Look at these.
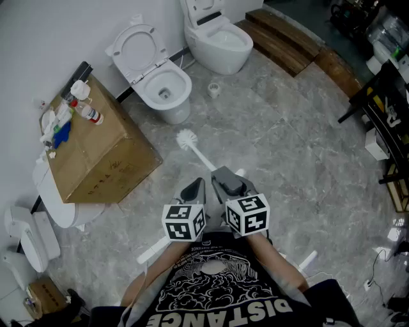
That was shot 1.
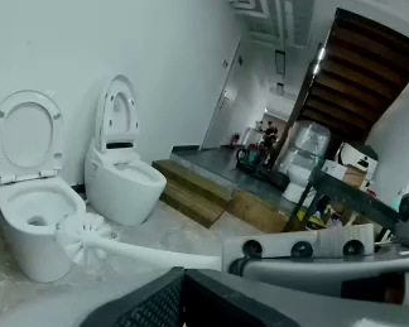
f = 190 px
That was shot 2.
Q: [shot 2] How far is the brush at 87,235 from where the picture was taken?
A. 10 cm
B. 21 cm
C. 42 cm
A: B. 21 cm
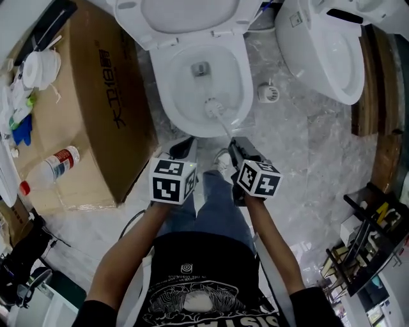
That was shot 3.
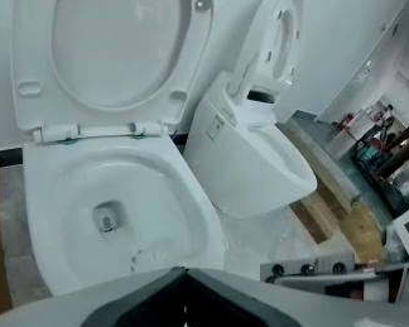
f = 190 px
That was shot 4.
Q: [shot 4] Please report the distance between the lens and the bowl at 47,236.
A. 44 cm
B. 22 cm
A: B. 22 cm
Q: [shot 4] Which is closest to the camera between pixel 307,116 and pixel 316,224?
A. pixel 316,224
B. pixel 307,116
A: A. pixel 316,224
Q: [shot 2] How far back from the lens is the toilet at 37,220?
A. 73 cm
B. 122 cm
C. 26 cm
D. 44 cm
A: A. 73 cm
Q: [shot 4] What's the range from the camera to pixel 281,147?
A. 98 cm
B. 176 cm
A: A. 98 cm
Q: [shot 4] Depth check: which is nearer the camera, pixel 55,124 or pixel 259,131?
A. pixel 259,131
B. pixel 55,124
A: B. pixel 55,124
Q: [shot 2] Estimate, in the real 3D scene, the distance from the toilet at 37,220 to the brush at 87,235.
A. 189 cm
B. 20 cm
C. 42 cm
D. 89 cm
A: D. 89 cm
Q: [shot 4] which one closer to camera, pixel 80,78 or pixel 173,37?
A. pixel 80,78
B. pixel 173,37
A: A. pixel 80,78
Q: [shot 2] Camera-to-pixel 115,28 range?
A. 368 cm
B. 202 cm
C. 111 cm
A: C. 111 cm
